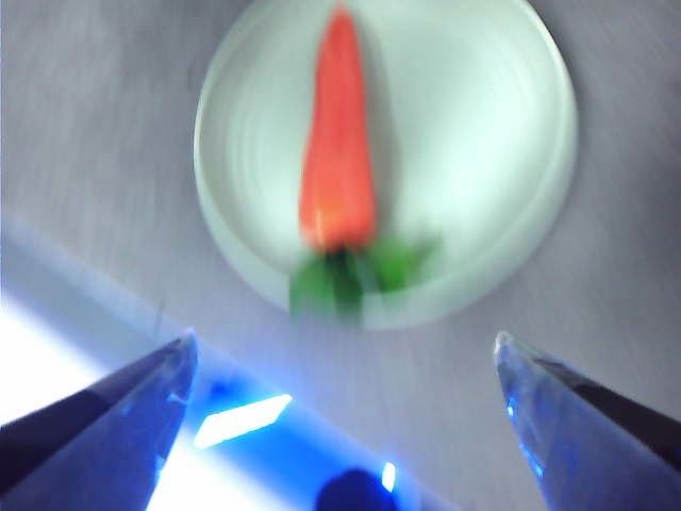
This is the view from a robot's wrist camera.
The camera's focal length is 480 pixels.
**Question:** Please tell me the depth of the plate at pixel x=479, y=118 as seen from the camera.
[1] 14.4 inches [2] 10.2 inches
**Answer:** [2] 10.2 inches

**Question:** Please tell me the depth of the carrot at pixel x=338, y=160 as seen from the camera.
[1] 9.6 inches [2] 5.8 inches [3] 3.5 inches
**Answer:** [1] 9.6 inches

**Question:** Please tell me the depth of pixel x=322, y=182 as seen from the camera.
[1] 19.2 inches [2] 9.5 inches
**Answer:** [2] 9.5 inches

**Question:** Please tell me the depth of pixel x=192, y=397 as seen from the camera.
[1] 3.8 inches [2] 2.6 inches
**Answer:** [1] 3.8 inches

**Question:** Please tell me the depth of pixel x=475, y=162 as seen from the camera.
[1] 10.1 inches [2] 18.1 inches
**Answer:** [1] 10.1 inches

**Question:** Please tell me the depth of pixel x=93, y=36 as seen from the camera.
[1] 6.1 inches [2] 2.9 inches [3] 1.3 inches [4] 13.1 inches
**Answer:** [4] 13.1 inches

